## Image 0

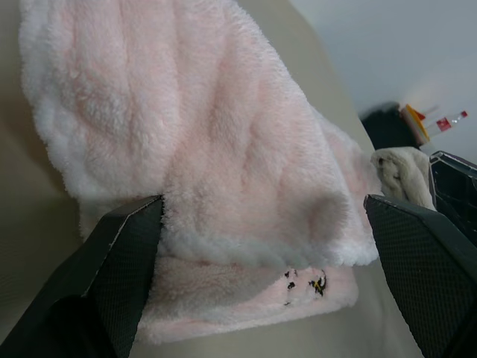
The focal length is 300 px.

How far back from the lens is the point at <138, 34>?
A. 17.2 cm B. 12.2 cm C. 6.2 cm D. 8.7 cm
D.
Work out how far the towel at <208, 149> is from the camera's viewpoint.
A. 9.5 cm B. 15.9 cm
A.
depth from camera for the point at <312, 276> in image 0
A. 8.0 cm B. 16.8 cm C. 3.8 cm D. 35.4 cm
B.
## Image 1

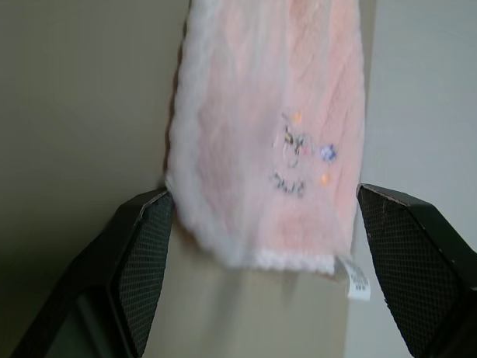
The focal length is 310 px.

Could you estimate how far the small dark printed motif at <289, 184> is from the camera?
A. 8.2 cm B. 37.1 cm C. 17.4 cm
C.
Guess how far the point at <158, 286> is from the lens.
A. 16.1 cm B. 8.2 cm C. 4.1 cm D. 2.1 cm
B.
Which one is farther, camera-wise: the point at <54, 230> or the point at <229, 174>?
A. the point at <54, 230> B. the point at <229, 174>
B.
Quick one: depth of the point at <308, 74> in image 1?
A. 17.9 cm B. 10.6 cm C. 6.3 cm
A.
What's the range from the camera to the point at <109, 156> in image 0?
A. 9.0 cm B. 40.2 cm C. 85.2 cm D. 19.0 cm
A.
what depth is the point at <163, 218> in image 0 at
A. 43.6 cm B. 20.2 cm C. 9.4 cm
C.
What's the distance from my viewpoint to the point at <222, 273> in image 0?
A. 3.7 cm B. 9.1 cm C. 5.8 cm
B.
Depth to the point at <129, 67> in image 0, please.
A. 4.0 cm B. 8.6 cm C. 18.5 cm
B.
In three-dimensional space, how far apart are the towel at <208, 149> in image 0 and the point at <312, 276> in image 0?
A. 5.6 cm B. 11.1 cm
B.
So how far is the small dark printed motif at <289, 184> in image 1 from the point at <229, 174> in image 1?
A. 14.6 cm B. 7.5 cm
B.
